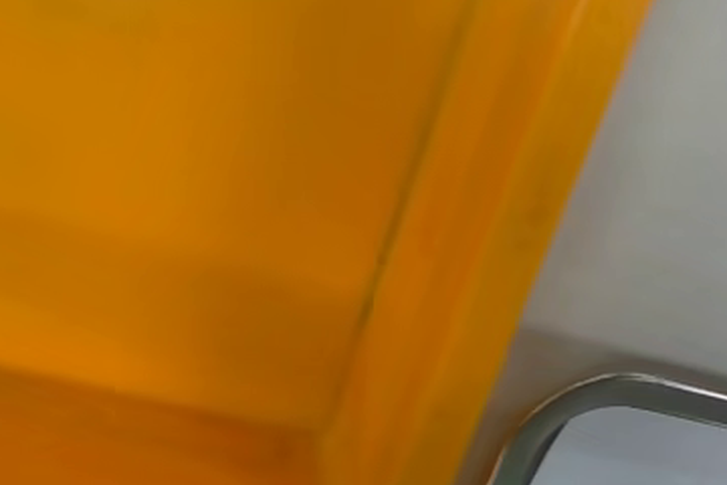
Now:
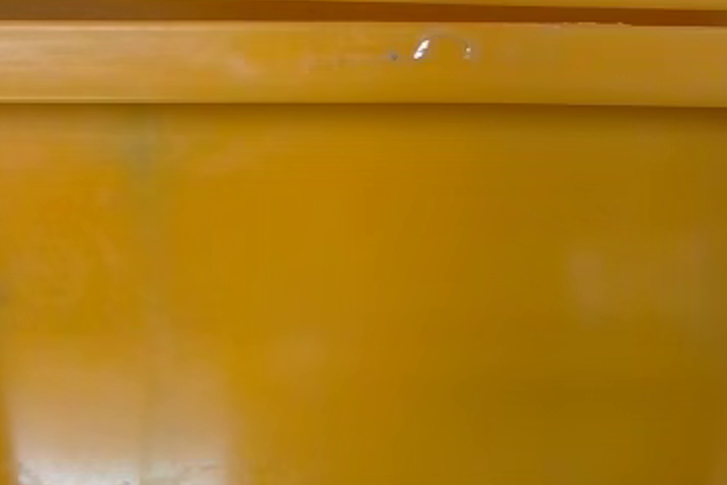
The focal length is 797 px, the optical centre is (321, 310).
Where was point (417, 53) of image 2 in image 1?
out of view
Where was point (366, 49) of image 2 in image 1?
out of view
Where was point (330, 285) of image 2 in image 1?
out of view
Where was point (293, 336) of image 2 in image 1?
out of view
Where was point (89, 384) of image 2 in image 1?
out of view
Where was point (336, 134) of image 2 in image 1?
out of view
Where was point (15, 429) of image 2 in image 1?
out of view
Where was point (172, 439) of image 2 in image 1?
out of view
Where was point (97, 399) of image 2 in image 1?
out of view
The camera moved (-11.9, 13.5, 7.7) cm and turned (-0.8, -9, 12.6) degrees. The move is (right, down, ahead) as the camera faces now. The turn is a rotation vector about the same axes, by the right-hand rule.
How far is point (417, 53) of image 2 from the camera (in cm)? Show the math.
In image 1: out of view, so can't triangulate
Depth ≈ 15.0 cm
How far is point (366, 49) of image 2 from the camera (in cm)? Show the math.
In image 1: out of view, so can't triangulate
Depth ≈ 15.0 cm
